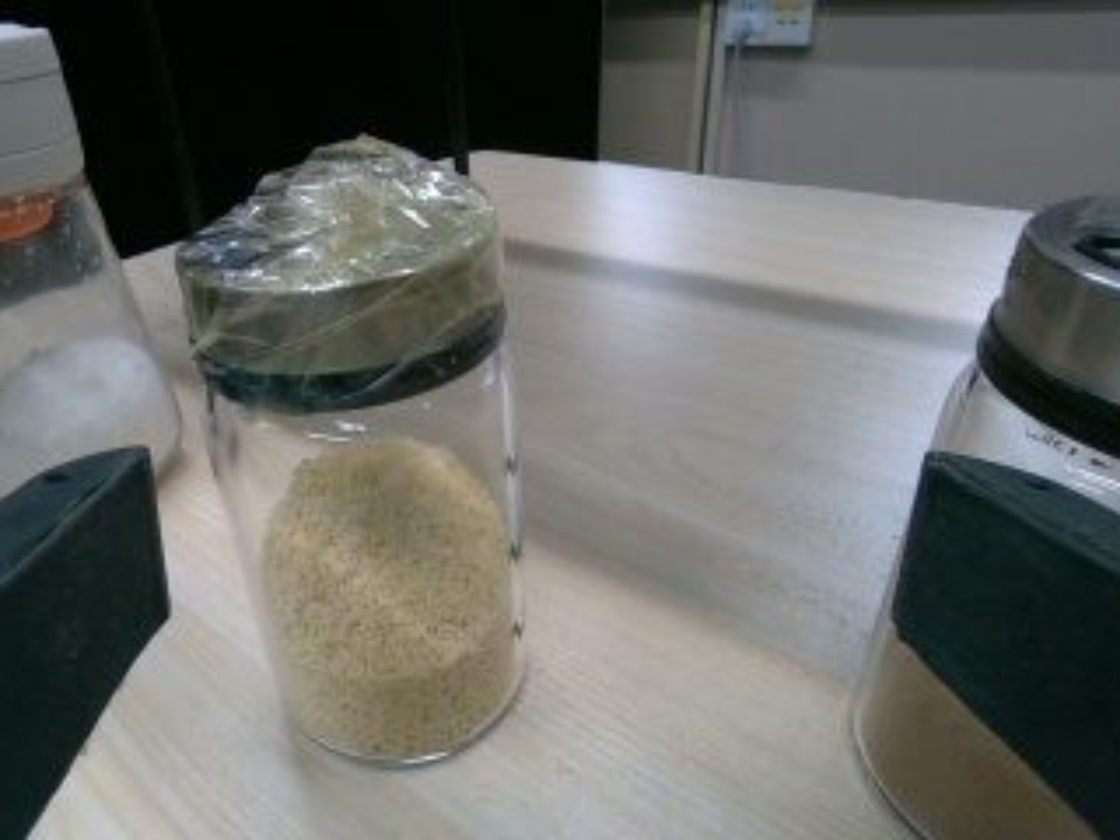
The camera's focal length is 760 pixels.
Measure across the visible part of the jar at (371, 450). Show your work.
True span ~ 12.4 cm
Opposite edges: (320, 148), (424, 762)
Apparent span = sqrt((424 - 320)**2 + (762 - 148)**2) = 623 px
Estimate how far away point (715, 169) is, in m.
1.700
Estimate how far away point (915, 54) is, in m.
1.381
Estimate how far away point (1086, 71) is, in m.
1.241
